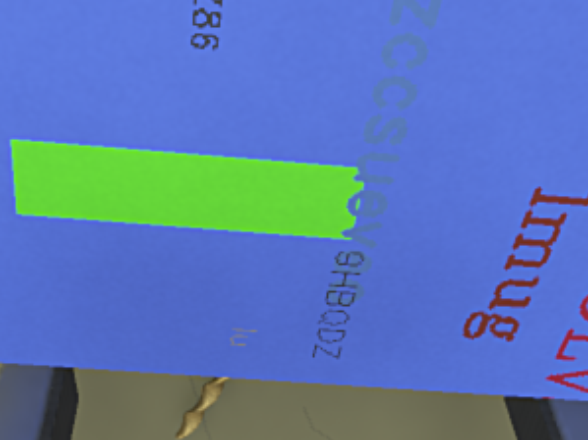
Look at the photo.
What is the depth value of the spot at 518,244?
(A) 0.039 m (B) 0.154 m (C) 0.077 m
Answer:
(C)
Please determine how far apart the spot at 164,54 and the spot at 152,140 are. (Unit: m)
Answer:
0.008 m.
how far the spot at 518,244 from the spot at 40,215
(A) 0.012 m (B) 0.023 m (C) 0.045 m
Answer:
(C)
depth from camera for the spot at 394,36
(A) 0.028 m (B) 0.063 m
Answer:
(B)
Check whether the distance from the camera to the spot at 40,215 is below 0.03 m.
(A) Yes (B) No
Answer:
(B)
